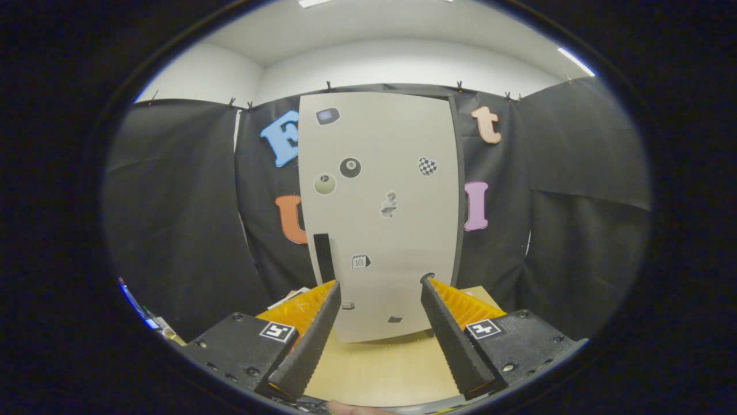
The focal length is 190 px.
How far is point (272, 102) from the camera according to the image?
2.834 ft

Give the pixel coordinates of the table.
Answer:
(374, 369)

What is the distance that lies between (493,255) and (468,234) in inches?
10.53

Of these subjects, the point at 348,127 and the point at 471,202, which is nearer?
the point at 348,127

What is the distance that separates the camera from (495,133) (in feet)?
2.918

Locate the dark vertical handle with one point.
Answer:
(323, 256)

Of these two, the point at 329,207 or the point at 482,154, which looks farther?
the point at 482,154

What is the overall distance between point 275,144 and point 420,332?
1.308 m

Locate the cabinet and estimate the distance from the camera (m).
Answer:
[380,219], 0.389 m

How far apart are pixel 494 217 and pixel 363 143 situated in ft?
3.248

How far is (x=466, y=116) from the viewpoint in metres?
0.900

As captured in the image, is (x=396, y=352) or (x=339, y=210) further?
(x=396, y=352)

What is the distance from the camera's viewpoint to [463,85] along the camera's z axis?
85.7 centimetres

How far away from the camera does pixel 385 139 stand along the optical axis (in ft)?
1.193

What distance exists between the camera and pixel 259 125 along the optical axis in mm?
883

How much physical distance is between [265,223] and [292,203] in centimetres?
22.1

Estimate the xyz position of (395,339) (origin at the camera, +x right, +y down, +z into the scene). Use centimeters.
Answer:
(8.9, 58.9, 61.2)

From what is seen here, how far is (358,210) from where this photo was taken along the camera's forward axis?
1.248ft

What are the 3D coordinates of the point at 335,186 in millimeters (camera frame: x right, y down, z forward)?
(-77, -65, 367)

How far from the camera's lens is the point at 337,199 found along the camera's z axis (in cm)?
37.2
